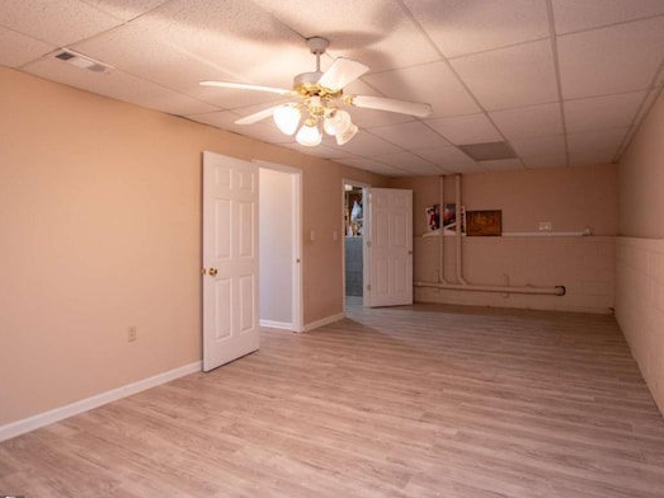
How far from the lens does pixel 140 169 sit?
343cm

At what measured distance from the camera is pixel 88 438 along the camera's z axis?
8.57ft

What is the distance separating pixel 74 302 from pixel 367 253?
465 cm

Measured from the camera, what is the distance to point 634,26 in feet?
6.73

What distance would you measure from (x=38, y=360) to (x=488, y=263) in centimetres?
620

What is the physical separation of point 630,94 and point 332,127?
2365 millimetres

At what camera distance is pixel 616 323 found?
17.6ft

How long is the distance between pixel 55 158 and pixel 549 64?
10.9ft

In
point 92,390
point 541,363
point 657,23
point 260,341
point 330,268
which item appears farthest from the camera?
point 330,268

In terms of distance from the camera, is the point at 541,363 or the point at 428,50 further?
the point at 541,363

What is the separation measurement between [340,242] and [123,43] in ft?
13.4

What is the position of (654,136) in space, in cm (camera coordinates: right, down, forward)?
(260, -91, 318)

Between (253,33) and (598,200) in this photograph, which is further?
(598,200)

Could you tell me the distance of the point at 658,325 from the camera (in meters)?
2.78

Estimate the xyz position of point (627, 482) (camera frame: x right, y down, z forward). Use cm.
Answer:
(147, 116, 195)

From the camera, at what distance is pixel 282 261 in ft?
18.0

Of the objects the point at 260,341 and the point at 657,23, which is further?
the point at 260,341

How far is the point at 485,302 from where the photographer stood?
22.7 ft

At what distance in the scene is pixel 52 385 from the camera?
288cm

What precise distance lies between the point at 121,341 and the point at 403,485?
2.44 meters

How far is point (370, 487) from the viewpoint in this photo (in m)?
2.02

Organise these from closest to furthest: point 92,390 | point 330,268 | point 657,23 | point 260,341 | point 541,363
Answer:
point 657,23, point 92,390, point 541,363, point 260,341, point 330,268

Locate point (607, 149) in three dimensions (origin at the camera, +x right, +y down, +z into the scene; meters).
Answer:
(3.45, -1.25, 4.96)
